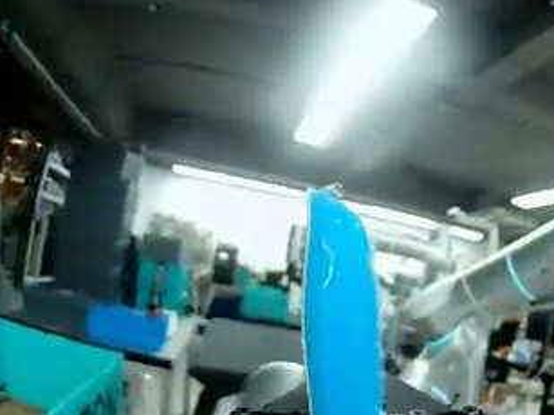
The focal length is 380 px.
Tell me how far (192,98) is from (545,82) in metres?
3.582

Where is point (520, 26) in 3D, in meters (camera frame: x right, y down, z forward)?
(1.533, -1.275, 1.958)

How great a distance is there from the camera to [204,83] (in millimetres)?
3824

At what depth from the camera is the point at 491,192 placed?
4526 millimetres

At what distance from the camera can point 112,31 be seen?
123.00 inches

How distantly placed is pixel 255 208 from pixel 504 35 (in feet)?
11.059

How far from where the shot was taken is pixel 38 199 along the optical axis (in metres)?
3.320

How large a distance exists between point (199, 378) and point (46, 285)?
0.830 meters

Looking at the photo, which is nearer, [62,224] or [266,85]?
[62,224]

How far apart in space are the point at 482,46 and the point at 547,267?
2557mm

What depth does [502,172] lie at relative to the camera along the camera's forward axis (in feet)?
13.040

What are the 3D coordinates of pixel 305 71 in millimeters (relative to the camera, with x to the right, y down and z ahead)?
(222, -1236, 3310)

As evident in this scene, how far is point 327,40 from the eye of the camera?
283.8cm

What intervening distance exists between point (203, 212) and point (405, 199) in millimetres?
2544

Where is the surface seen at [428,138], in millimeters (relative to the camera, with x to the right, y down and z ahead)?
(1573, -762, 3770)

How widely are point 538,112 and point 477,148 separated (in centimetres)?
102.8

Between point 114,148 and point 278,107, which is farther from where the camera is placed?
point 278,107

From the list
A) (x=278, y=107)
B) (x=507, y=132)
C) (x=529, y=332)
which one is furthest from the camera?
(x=278, y=107)

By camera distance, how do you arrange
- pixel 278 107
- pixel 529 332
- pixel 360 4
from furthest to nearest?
pixel 278 107
pixel 360 4
pixel 529 332

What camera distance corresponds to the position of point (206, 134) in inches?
185.14

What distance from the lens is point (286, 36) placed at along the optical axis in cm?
290.4

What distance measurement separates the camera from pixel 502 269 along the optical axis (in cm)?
51.8

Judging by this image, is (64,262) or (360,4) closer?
(64,262)
